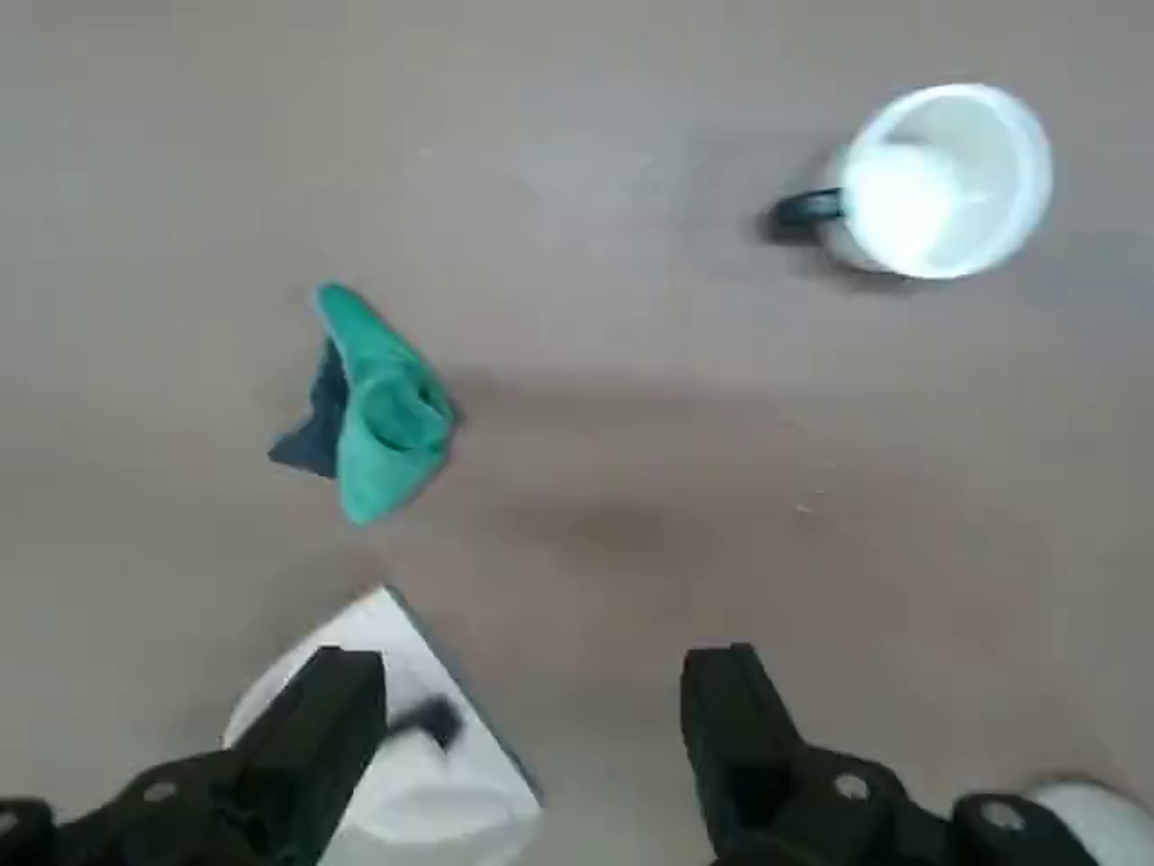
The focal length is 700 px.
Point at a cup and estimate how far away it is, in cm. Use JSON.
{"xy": [934, 193], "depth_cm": 41.5}
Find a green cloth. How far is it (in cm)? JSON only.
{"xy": [399, 414], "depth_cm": 44.9}
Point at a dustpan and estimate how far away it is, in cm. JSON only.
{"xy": [426, 807], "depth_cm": 54.7}
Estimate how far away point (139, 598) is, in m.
0.522
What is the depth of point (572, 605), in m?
0.506
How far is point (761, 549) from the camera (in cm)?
48.9
